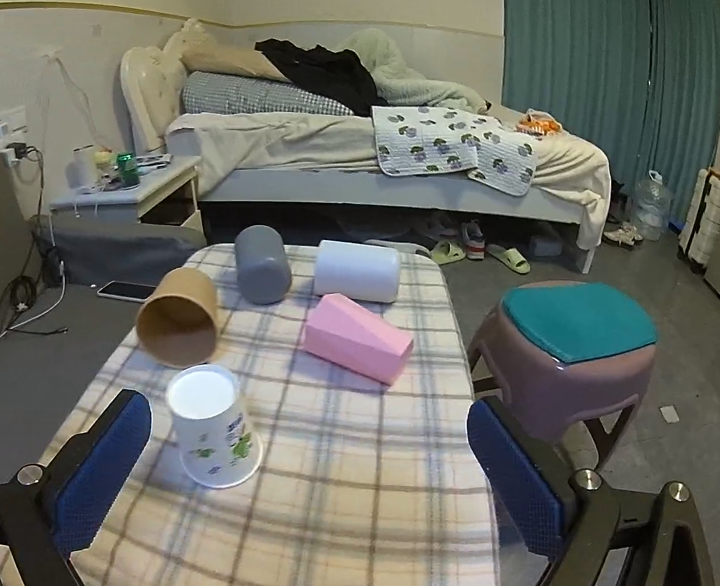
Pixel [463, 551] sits 22.8 cm from the camera.
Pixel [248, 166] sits 144.4 cm from the camera.
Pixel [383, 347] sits 35.1 cm from the camera.
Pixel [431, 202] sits 150.6 cm from the camera.
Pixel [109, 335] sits 68.2 cm from the camera.
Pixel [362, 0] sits 221.9 cm from the camera.
